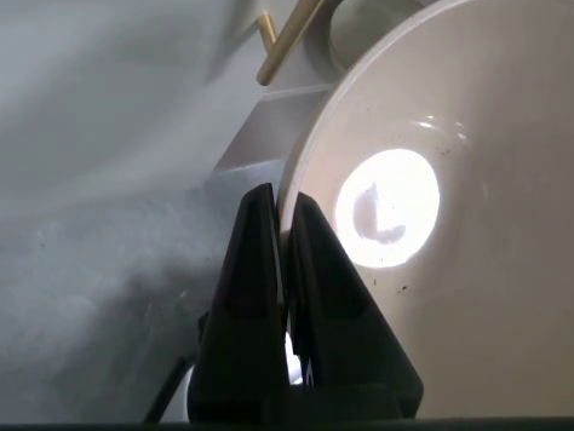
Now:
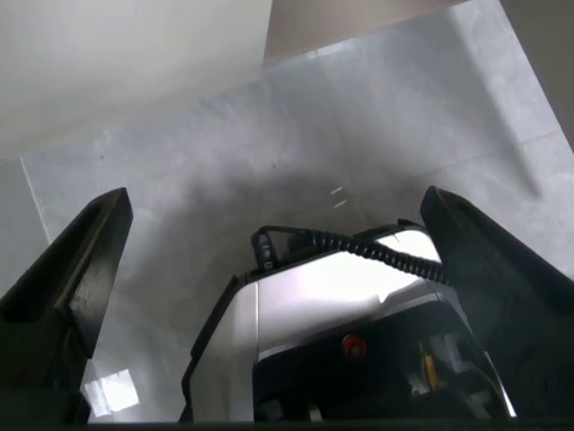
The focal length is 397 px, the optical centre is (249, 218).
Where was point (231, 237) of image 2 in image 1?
[166, 325]
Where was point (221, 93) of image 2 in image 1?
[163, 194]
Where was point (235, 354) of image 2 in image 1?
out of view
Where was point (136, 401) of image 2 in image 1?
out of view
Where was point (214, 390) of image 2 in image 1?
out of view
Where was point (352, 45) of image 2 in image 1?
[272, 163]
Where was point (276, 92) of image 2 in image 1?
[211, 196]
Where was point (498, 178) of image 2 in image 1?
hidden
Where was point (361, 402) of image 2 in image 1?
out of view
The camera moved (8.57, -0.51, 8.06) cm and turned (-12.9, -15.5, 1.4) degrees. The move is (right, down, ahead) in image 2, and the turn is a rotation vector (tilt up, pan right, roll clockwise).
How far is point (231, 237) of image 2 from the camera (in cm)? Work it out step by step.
In image 1: (166, 325)
Lens distortion: small
Without the rotation = (166, 325) rotated by (12.9, 15.5, -1.4) degrees = (277, 232)
Disparity in x = 277 - 231 = 46 px
Pixels from centre = 277 - 249 = 28 px
Depth = (focal length * move right - pixels from centre * move ahead) / disparity = (397 * 8.57 - 28 * 8.06) / 46 = (3402.29 - 225.68) / 46 = 3176.61 / 46 = 69.1 cm
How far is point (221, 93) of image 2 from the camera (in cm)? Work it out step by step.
In image 1: (163, 194)
Lens distortion: small
Without the rotation = (163, 194) rotated by (12.9, 15.5, -1.4) degrees = (269, 103)
Disparity in x = 269 - 221 = 48 px
Pixels from centre = 269 - 249 = 20 px
Depth = (focal length * move right - pixels from centre * move ahead) / disparity = (397 * 8.57 - 20 * 8.06) / 48 = (3402.29 - 161.2) / 48 = 3241.09 / 48 = 67.5 cm
